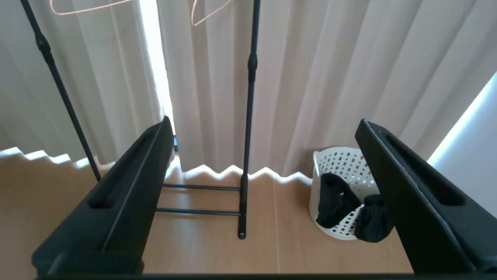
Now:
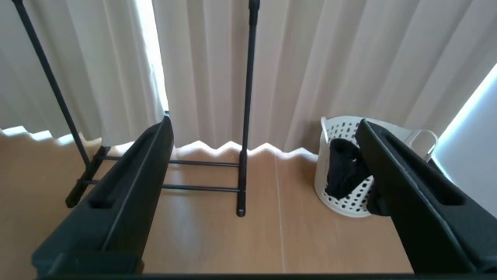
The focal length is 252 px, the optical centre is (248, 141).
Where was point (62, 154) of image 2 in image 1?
[78, 176]
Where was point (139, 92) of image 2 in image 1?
[150, 124]
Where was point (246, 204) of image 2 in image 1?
[247, 227]
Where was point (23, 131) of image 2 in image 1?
[44, 155]
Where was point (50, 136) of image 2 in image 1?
[68, 159]
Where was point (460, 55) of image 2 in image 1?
[440, 96]
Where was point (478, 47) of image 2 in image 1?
[456, 90]
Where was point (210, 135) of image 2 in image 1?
[214, 160]
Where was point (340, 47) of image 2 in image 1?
[331, 89]
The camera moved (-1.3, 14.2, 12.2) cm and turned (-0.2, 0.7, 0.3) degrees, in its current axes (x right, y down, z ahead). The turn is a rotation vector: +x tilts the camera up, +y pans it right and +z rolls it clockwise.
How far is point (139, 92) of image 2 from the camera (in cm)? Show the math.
Match in image 1: (150, 124)
Lens distortion: small
With the camera's turn undone = (150, 124) rotated by (0.2, -0.7, -0.3) degrees = (146, 124)
Shift in y = 124 - 92 = 32 px
Pixels from centre = 124 - 141 = -17 px
Depth = (focal length * move down - pixels from centre * move ahead) / shift = (252 * 14.2 - (-17) * 12.2) / 32 = (3578.4 - (-207.4)) / 32 = 3785.8 / 32 = 118.3 cm
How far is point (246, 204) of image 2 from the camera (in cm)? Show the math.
Match in image 1: (247, 227)
Lens distortion: small
With the camera's turn undone = (247, 227) rotated by (0.2, -0.7, -0.3) degrees = (244, 226)
Shift in y = 226 - 204 = 22 px
Pixels from centre = 226 - 141 = 85 px
Depth = (focal length * move down - pixels from centre * move ahead) / shift = (252 * 14.2 - 85 * 12.2) / 22 = (3578.4 - 1037) / 22 = 2541.4 / 22 = 115.5 cm
